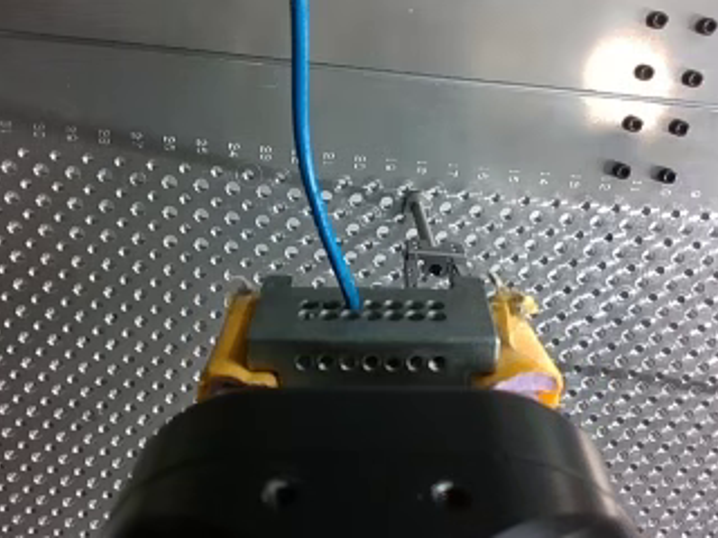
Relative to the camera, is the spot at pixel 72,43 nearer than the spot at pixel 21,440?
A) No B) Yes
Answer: B
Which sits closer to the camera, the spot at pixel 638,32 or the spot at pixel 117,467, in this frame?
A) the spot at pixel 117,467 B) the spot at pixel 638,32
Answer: B
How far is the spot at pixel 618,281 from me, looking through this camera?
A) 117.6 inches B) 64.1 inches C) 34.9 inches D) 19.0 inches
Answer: D
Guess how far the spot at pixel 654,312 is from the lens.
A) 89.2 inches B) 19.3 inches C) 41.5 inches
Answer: B
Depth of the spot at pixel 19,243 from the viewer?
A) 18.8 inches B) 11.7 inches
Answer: A
